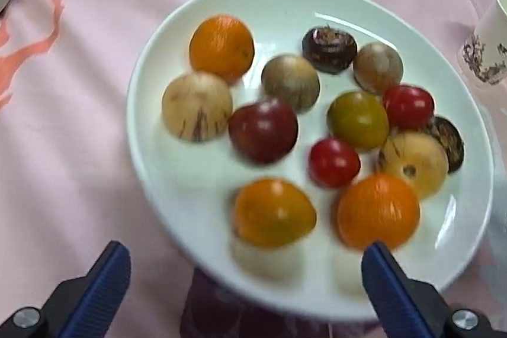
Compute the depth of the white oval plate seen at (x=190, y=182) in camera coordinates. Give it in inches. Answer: 8.2
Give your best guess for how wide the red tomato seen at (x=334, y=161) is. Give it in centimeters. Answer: 3.0
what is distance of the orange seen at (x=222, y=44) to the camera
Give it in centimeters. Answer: 21.7
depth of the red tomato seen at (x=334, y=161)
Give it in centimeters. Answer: 20.7
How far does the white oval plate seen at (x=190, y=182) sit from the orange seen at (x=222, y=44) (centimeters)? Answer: 8.6
